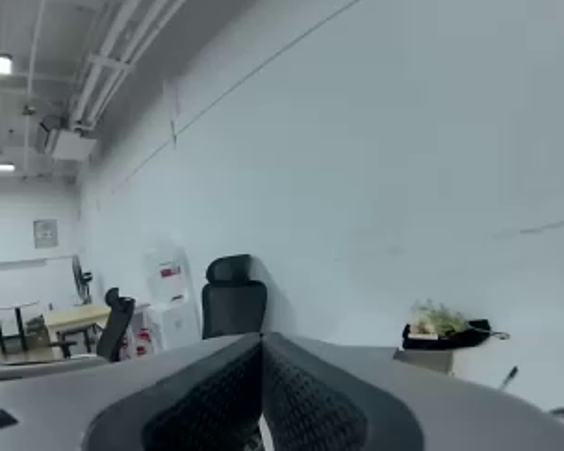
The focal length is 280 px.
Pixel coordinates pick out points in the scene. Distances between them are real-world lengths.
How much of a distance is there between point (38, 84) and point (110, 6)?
159.7cm

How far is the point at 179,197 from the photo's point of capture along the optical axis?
6.857 feet

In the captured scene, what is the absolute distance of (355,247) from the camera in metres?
1.172

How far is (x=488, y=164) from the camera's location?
0.812 metres

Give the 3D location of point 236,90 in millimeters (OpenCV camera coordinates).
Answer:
(-272, -824, 1568)

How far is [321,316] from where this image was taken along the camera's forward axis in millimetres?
1308

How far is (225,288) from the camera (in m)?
1.607

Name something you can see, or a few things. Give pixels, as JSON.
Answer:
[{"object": "desk", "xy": [553, 372]}, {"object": "pen", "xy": [507, 381]}]

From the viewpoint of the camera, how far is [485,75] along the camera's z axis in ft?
2.522

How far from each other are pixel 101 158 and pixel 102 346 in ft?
9.600

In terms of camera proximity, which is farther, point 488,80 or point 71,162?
point 71,162

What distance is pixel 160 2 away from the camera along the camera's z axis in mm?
1327

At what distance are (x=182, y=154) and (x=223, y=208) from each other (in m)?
0.652

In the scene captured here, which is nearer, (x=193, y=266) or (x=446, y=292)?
(x=446, y=292)

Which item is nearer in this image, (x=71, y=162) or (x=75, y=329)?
(x=75, y=329)

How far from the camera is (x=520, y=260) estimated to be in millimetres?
775

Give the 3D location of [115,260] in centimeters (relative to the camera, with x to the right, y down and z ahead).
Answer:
(-216.6, 49.9, 332.8)

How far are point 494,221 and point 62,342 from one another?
2.898 meters
